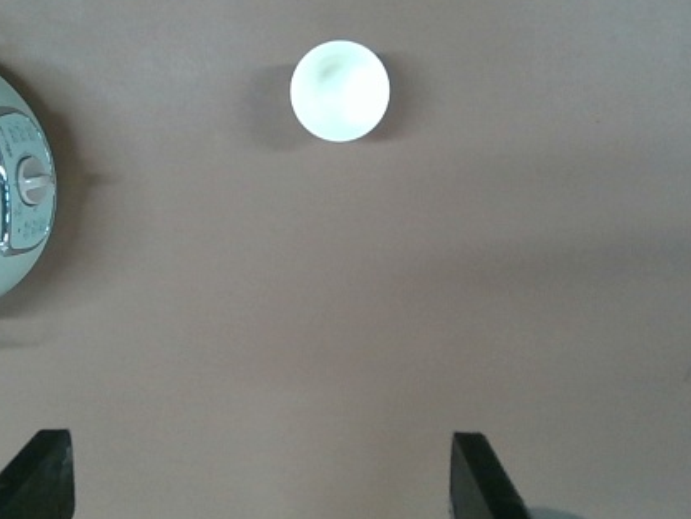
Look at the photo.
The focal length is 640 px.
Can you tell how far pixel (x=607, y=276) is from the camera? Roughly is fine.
About 61 centimetres.
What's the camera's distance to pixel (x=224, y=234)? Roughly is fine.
About 61 centimetres.
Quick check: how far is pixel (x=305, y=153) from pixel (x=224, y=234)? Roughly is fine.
About 11 centimetres.
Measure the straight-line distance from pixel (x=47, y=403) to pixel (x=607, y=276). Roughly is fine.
About 57 centimetres.
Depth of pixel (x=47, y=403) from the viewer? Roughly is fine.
About 65 centimetres.
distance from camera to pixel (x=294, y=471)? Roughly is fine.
About 66 centimetres.
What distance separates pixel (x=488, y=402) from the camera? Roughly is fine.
About 64 centimetres.
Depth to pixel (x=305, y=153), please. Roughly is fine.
About 59 centimetres.
